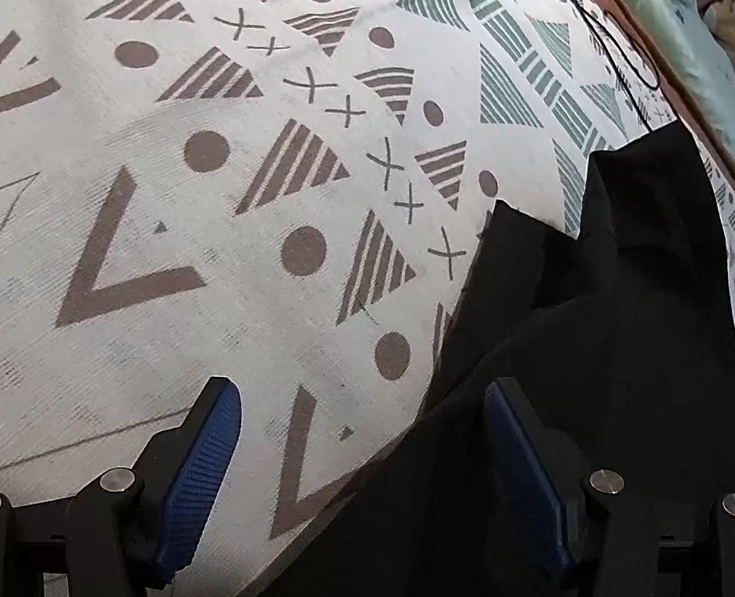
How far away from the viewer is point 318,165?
0.512 feet

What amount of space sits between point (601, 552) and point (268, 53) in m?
0.18

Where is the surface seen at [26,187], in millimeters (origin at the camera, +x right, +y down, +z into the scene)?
(-90, -27, 101)

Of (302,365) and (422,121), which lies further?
(422,121)

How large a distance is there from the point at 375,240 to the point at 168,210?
0.232 feet

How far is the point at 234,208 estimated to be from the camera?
0.443 feet

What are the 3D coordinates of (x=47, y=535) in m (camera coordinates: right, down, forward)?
(-0.055, 0.043, 0.063)

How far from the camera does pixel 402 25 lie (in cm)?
21.8

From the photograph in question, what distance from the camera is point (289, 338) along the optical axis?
0.440 ft

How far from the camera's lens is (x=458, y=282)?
0.614 feet

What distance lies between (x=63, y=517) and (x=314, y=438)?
74mm

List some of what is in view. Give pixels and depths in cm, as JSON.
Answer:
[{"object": "white patterned sheet", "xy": [168, 202], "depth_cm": 12.4}]

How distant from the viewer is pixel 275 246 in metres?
0.14

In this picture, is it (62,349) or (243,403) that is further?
(243,403)

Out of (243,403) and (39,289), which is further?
(243,403)

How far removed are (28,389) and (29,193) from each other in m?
0.05

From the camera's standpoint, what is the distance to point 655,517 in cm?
6.5

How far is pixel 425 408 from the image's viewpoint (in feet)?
0.50
